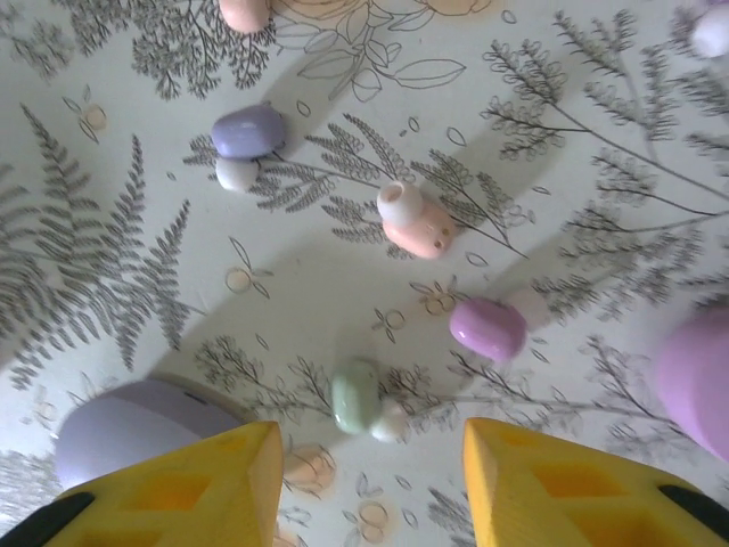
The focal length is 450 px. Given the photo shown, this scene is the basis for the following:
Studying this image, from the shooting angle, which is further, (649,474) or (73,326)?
(73,326)

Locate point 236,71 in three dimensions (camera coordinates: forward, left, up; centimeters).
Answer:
(14.0, 4.2, 6.4)

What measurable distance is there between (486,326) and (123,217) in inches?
4.84

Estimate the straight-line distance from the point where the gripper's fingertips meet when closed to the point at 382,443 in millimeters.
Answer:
52

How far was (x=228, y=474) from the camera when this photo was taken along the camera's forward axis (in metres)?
0.07

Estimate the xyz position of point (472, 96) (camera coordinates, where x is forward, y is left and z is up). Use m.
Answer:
(0.131, -0.031, 0.052)

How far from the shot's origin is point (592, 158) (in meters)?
0.13

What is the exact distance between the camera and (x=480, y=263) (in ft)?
0.44

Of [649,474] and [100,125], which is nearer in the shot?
[649,474]

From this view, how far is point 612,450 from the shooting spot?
0.432 feet

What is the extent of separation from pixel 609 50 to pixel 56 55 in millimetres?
176

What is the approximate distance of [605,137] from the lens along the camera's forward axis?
126mm

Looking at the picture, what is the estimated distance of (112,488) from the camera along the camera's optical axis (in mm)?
65

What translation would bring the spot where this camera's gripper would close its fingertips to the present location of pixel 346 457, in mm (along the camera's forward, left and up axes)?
(50, 8, -24)

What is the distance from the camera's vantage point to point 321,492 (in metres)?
0.14

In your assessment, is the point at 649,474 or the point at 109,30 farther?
the point at 109,30

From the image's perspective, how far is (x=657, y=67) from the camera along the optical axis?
12.3 centimetres

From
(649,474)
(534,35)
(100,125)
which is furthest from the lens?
(100,125)

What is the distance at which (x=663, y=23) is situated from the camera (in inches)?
4.81

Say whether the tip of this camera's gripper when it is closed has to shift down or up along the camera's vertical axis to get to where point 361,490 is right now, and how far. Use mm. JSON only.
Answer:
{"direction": "down", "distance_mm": 35}

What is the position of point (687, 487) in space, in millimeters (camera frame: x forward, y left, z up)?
(63, -46, -31)

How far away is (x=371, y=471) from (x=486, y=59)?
13.1cm

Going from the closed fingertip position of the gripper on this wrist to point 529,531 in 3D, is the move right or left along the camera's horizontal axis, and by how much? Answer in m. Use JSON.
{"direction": "right", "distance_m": 0.021}

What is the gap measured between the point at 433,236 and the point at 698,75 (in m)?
0.09

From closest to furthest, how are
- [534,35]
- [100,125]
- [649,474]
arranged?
[649,474] < [534,35] < [100,125]

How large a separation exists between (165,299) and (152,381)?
2.7cm

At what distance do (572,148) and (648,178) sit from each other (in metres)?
0.02
